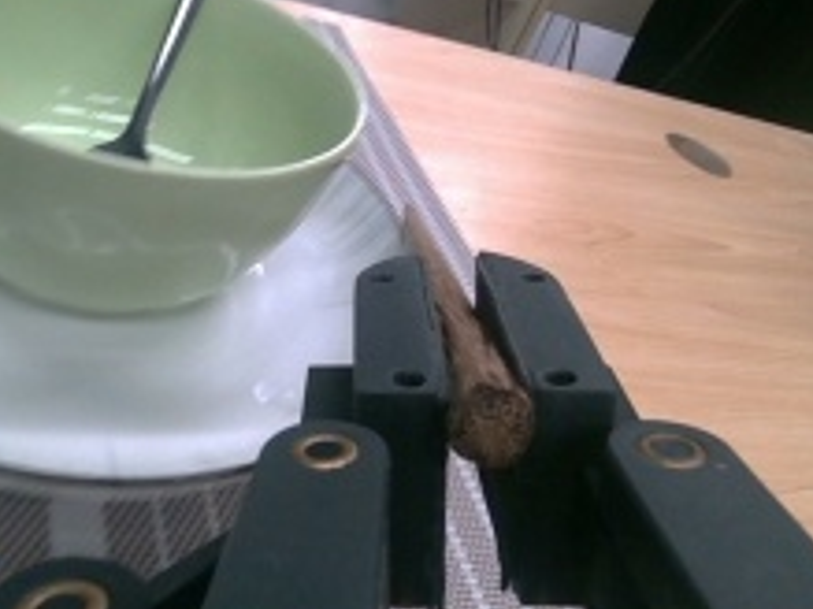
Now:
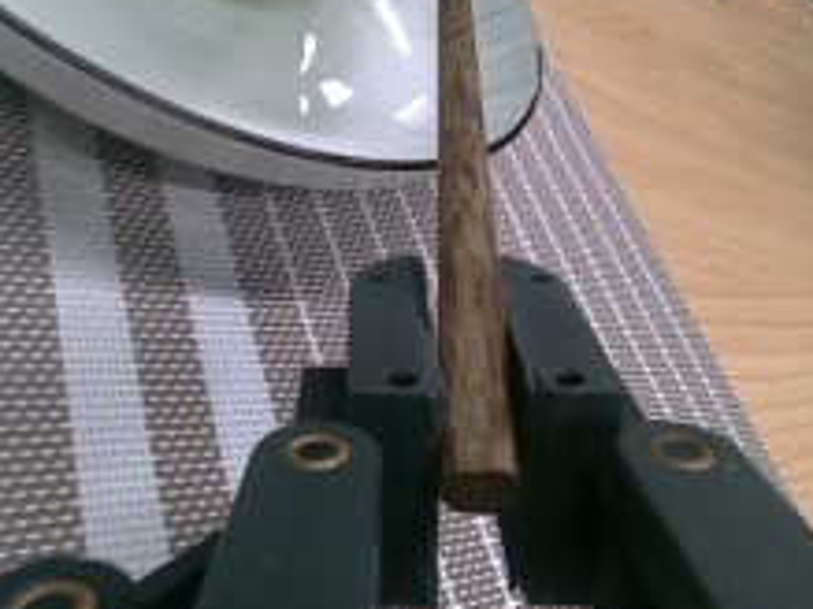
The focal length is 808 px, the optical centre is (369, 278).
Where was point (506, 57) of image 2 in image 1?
hidden
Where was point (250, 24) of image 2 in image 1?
[153, 337]
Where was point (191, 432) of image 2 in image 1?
out of view
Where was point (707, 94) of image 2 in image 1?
[691, 284]
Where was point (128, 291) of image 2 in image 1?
out of view
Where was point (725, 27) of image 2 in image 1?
[724, 205]
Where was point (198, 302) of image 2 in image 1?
out of view
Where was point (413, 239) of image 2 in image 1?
hidden
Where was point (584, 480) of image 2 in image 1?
on the gripper
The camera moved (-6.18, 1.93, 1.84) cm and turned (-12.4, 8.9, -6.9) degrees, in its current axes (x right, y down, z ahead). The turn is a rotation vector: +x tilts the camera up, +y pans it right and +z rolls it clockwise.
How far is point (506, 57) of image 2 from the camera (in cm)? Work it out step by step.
Same point in image 1: hidden, so can't triangulate
Depth: about 20.3 cm
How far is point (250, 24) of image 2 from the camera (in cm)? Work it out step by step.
Same point in image 1: (153, 337)
Lens distortion: small
Without the rotation = (153, 337) rotated by (12.4, -8.9, 6.9) degrees = (13, 123)
Shift in x = 13 - 250 = -237 px
Pixels from centre = 13 - 369 = -356 px
Depth = (focal length * move right - pixels from centre * move ahead) / shift = (808 * (-6.18) - (-356) * 1.84) / (-237) = (-4993.44 - (-655.04)) / (-237) = -4338.4 / (-237) = 18.3 cm
